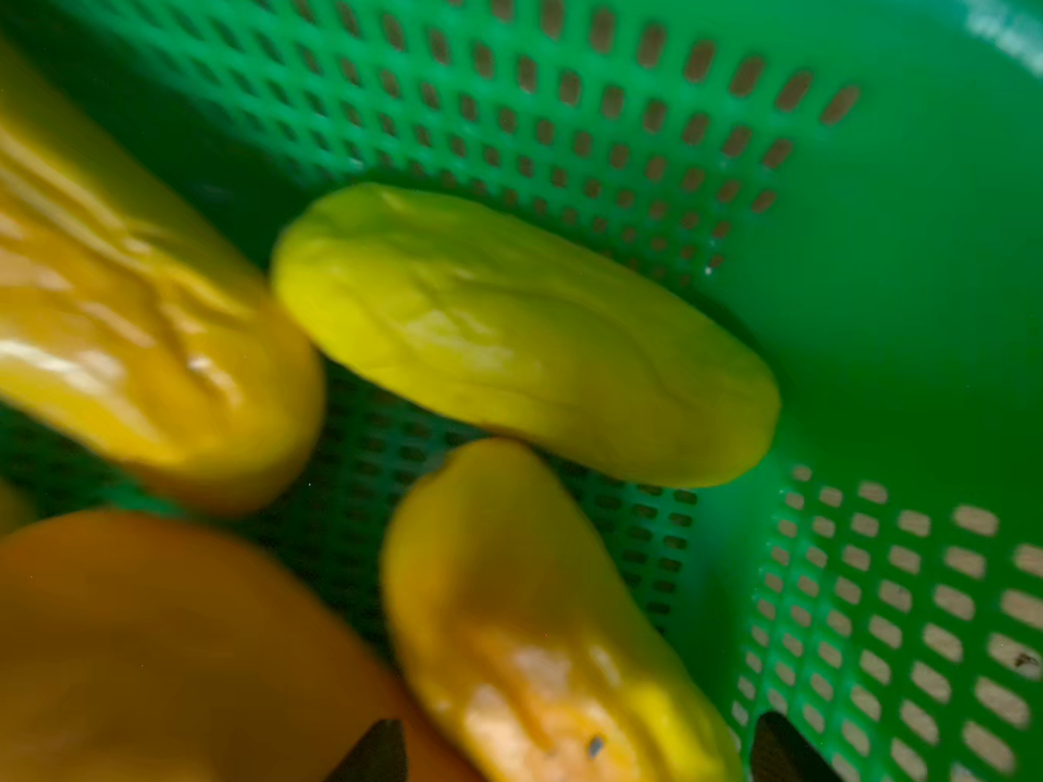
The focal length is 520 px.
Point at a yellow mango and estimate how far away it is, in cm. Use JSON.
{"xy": [481, 316], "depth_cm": 12.3}
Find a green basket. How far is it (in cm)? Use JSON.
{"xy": [960, 191], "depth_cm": 7.8}
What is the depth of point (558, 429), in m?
0.134
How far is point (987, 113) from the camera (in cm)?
7.0
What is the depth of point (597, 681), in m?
0.120
